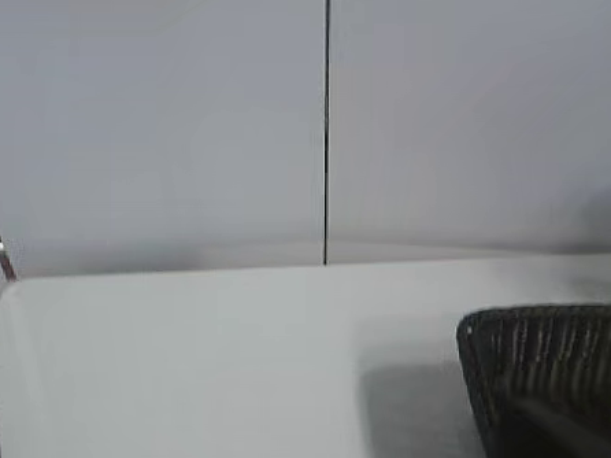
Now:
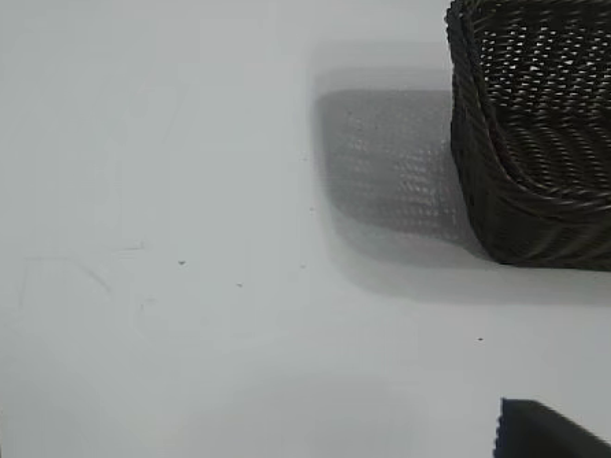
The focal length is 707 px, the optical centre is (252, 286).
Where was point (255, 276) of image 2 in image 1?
[295, 415]
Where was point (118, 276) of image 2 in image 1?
[175, 414]
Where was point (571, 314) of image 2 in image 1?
out of view
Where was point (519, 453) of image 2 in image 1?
on the gripper
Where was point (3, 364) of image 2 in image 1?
out of view
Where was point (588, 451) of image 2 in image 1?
on the gripper
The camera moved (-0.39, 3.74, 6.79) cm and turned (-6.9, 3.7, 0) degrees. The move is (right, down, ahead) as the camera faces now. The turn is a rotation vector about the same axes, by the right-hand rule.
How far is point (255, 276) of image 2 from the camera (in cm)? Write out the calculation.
Match in image 1: (295, 415)
Lens distortion: small
Without the rotation = (295, 415) rotated by (6.9, -3.7, 0) degrees = (249, 328)
Shift in y = 328 − 276 = 52 px
Pixels from centre = 328 − 286 = 42 px
Depth = (focal length × move down − pixels from centre × move ahead) ÷ shift = (707 × 3.74 − 42 × 6.79) ÷ 52 = (2644.18 − 285.18) ÷ 52 = 2359 ÷ 52 = 45.4 cm
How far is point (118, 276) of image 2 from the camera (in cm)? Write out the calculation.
Match in image 1: (175, 414)
Lens distortion: small
Without the rotation = (175, 414) rotated by (6.9, -3.7, 0) degrees = (130, 328)
Shift in y = 328 − 276 = 52 px
Pixels from centre = 328 − 286 = 42 px
Depth = (focal length × move down − pixels from centre × move ahead) ÷ shift = (707 × 3.74 − 42 × 6.79) ÷ 52 = (2644.18 − 285.18) ÷ 52 = 2359 ÷ 52 = 45.4 cm
